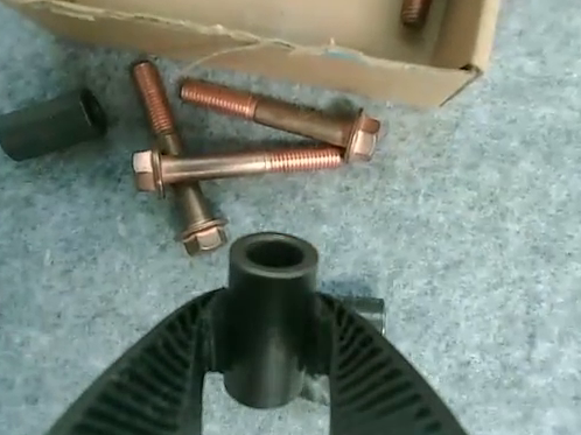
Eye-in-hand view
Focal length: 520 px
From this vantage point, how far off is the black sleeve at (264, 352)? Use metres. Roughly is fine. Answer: 0.11 m
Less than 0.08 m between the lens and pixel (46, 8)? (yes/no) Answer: no
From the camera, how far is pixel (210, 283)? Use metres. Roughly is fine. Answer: 0.20 m
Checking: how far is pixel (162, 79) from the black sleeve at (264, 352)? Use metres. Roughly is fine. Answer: 0.13 m
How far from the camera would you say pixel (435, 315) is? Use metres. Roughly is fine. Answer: 0.20 m
